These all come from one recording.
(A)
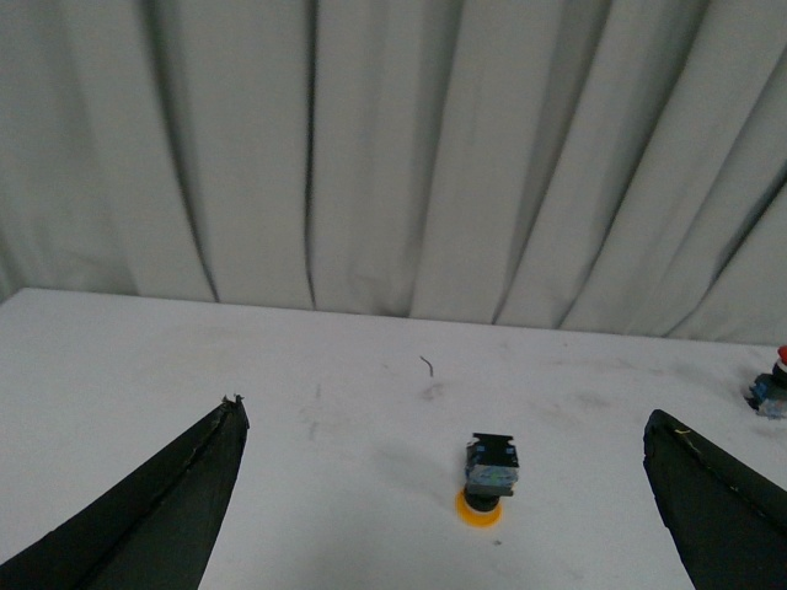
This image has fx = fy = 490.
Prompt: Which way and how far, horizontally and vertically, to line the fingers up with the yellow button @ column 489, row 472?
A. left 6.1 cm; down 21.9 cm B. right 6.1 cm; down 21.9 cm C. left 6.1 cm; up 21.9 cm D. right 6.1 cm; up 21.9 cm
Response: B

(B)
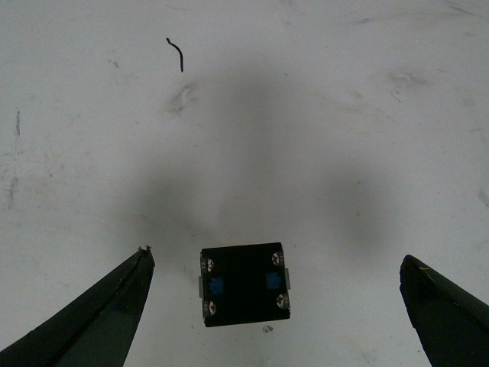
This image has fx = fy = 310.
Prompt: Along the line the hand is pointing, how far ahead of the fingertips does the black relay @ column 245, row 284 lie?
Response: 0.5 cm

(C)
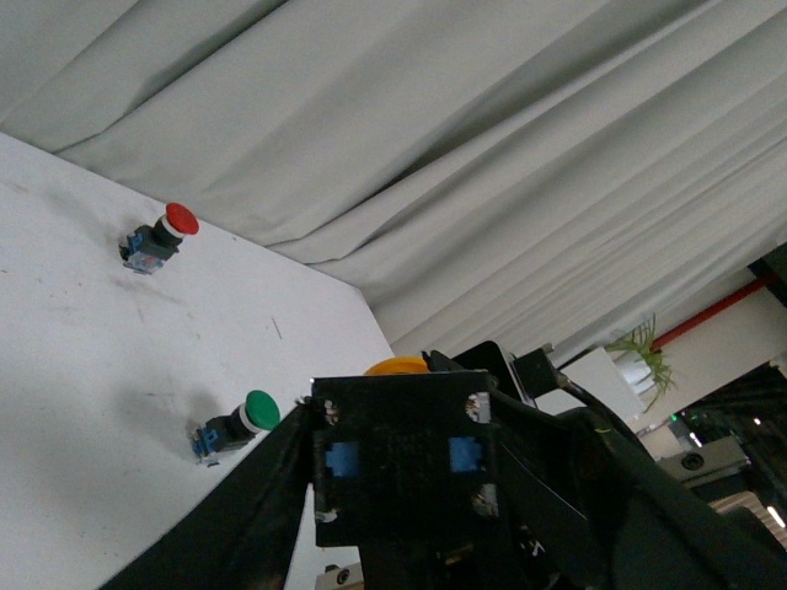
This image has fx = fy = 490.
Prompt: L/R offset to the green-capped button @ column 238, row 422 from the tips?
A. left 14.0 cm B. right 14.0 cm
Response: A

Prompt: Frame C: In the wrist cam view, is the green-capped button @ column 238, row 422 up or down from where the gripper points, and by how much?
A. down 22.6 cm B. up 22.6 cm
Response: A

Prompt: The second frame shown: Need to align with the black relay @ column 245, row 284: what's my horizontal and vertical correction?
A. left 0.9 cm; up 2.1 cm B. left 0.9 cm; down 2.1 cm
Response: B

